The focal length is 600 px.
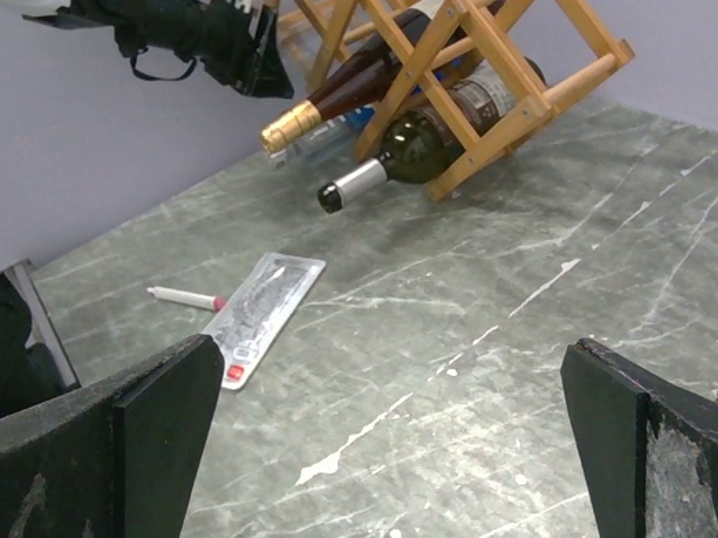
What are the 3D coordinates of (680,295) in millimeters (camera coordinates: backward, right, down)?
(-493, 279, 23)

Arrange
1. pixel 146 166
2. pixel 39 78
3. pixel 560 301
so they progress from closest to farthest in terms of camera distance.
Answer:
pixel 560 301, pixel 39 78, pixel 146 166

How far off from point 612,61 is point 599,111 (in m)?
0.26

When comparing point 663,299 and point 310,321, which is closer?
point 663,299

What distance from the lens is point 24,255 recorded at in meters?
0.80

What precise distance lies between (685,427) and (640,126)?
71.4 centimetres

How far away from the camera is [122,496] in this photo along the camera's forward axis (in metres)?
0.10

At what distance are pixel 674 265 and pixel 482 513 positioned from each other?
293mm

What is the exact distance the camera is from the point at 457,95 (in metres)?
0.62

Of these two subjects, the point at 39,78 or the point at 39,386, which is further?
the point at 39,78

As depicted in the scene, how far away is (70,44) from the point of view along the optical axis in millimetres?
724

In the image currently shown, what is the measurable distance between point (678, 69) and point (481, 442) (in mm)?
516

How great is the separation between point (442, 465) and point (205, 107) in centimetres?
61.4

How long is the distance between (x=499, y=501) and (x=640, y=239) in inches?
11.95

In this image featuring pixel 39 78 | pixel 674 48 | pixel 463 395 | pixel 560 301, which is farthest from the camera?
pixel 39 78

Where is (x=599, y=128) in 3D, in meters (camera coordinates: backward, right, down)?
(-0.721, 0.301, -0.176)

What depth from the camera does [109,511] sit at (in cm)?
10.1

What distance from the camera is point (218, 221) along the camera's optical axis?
766 millimetres

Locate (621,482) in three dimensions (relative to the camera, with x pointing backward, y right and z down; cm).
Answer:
(-10.3, 4.7, 3.9)

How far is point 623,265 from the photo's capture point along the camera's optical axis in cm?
53.6

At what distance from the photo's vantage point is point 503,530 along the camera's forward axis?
385 millimetres

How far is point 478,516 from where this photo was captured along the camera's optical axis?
1.302 ft
